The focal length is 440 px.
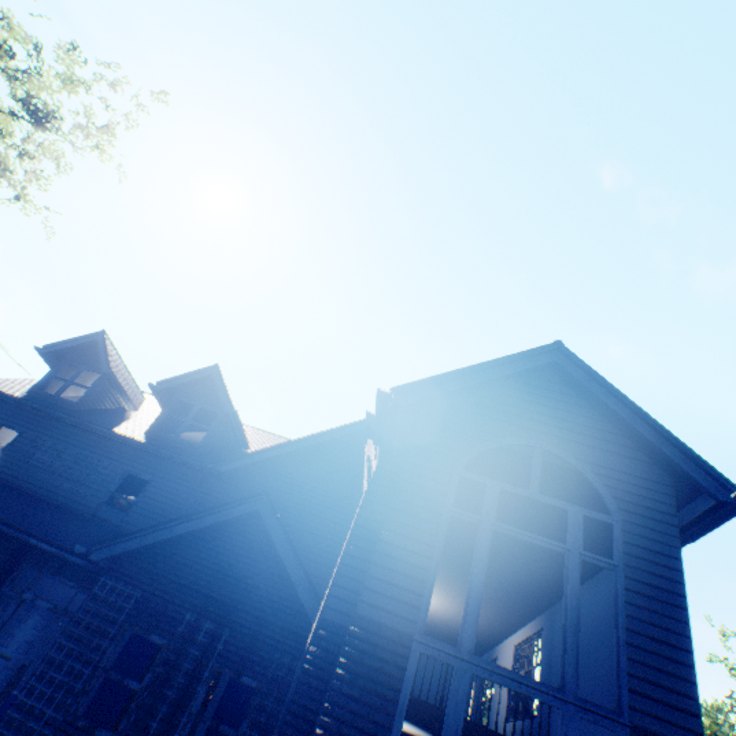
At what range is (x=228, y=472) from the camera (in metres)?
13.6

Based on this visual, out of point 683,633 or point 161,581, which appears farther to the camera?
point 161,581

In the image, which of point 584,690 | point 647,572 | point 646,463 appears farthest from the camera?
point 584,690

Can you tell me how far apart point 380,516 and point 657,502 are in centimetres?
436

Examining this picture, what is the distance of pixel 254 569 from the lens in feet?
31.0

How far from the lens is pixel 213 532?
391 inches

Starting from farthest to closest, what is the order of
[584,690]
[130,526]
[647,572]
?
1. [130,526]
2. [584,690]
3. [647,572]

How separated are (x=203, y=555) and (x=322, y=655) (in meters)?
4.37

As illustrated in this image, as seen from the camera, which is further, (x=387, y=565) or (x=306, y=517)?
(x=306, y=517)

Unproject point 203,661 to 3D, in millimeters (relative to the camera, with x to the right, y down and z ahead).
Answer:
(-3125, 5591, 8350)

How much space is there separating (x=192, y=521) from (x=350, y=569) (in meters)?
4.28

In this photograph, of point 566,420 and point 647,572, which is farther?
point 566,420

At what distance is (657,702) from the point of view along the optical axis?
5189mm

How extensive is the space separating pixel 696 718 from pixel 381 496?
4841mm

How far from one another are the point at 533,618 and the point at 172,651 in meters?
9.98

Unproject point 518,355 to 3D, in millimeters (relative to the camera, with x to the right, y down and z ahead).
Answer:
(2708, -201, 7903)

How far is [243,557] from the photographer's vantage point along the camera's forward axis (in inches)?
378

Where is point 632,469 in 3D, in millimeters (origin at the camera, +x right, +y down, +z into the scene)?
(4286, 1662, 7158)

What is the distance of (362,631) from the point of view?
18.3 feet

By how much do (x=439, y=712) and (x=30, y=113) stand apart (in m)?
24.9

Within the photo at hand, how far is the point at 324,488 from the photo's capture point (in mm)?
13333

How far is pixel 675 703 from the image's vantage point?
518 centimetres

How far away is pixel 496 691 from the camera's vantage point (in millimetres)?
14758
